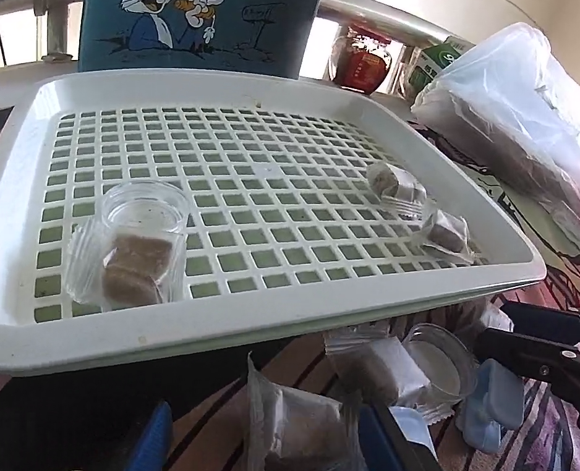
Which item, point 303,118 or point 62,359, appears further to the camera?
point 303,118

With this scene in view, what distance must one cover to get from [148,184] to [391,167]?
0.509 feet

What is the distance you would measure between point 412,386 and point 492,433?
0.05 metres

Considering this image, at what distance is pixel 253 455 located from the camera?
107 mm

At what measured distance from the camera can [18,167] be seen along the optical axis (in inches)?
6.08

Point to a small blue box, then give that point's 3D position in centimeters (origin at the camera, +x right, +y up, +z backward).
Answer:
(488, 399), at (8.5, -6.4, -13.2)

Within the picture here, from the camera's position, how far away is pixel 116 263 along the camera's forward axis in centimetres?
12.2

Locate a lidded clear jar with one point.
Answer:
[441, 370]

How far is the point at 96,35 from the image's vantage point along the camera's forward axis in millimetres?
323

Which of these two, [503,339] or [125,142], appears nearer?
[503,339]

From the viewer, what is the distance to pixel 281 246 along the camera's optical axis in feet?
0.59

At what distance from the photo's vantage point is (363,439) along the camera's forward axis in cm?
10.0

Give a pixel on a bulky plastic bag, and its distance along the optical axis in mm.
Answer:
[526,102], 410 mm

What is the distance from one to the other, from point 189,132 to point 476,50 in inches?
15.93

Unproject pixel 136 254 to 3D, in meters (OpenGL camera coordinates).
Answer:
(-0.055, -0.005, -0.128)

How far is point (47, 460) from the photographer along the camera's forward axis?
0.286 ft

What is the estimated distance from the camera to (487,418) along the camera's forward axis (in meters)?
0.13

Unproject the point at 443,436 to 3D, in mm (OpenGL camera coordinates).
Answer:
(68, -82, -136)

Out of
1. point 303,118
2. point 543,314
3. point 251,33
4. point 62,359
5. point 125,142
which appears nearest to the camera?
point 62,359

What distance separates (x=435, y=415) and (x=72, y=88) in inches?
12.50

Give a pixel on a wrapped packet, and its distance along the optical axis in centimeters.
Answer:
(298, 436), 10.8 centimeters
